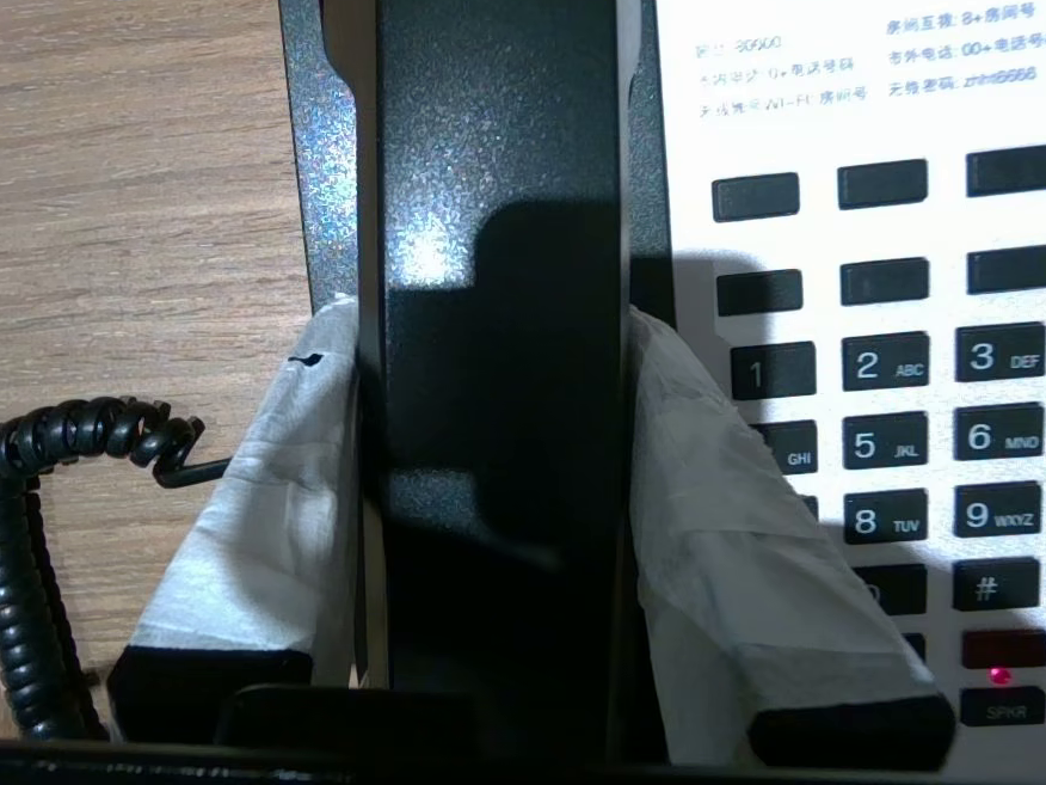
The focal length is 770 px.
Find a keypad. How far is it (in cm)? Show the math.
Pixel: (883, 359)
Endpoints: (843, 364), (928, 358)
Span in pixels = sqrt((928 - 843)^2 + (364 - 358)^2) = 85 px
Physical span: about 1.6 cm
Distance from the camera = focal length * physical span / span in pixels = 770 * 1.6 / 85 = 14.5 cm
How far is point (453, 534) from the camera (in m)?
0.112
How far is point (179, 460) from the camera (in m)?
0.201
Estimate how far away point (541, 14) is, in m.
0.108
